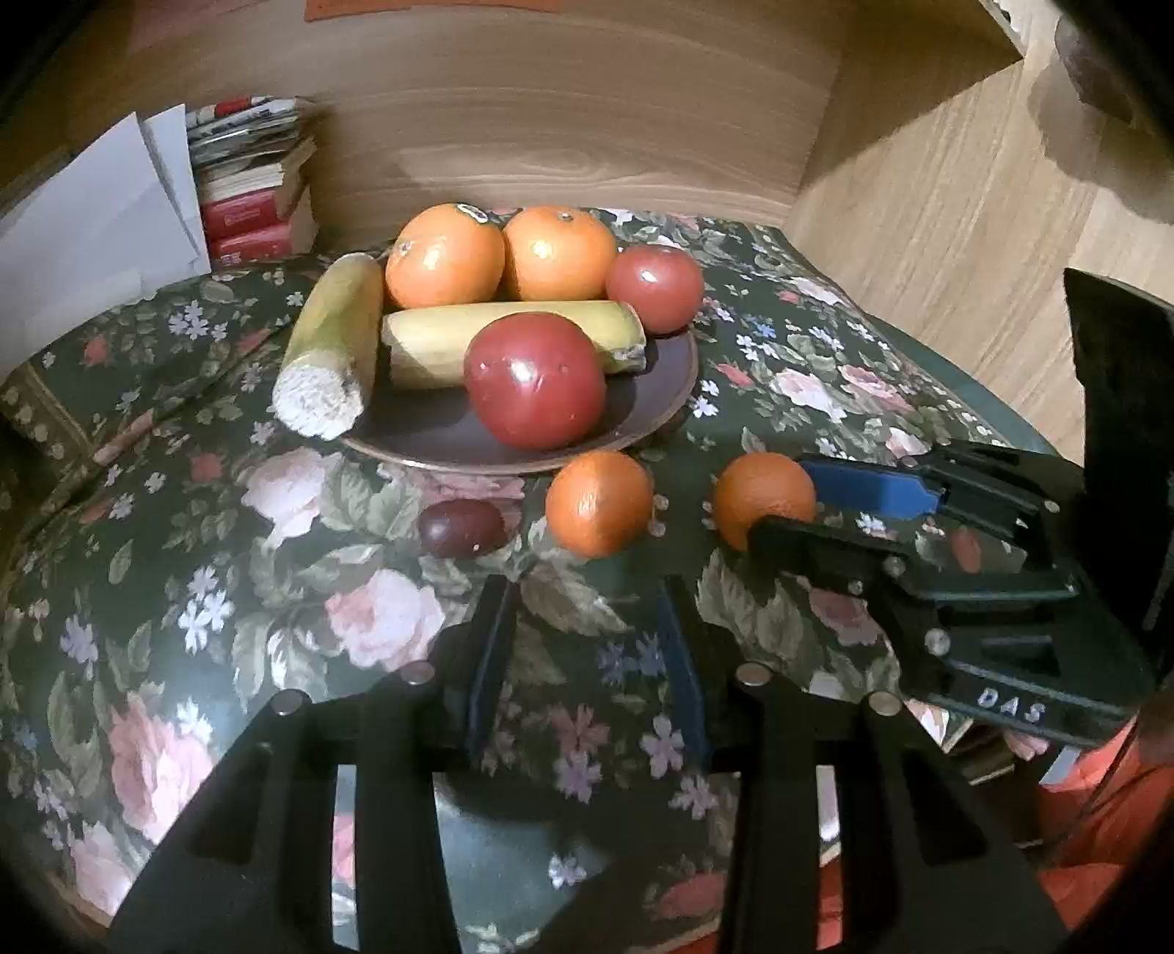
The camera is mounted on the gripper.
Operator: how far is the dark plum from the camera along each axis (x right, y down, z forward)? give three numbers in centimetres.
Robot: (-3.7, 1.6, 13.1)
